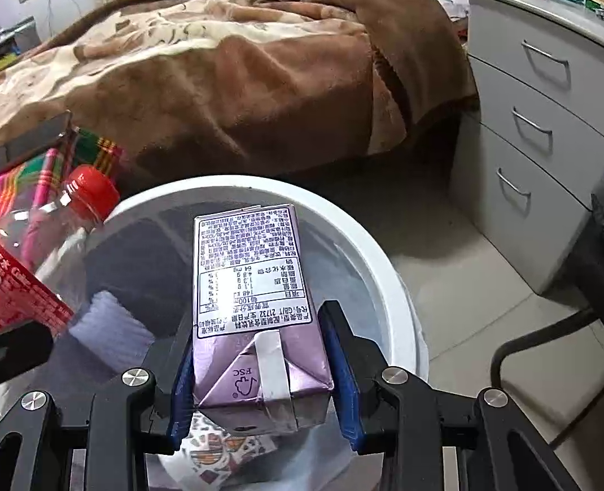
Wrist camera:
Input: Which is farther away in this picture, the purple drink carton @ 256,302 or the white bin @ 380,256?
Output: The white bin is further.
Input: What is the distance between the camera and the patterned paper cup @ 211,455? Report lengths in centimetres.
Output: The camera is 20.4 centimetres from the patterned paper cup @ 211,455.
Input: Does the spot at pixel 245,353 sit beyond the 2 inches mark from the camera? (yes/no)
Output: yes
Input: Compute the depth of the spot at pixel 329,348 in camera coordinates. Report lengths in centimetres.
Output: That's 9.8 centimetres.
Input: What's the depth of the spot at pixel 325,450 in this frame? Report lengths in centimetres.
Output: Somewhere near 16.6 centimetres.
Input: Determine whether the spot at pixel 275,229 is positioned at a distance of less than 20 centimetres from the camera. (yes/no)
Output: yes
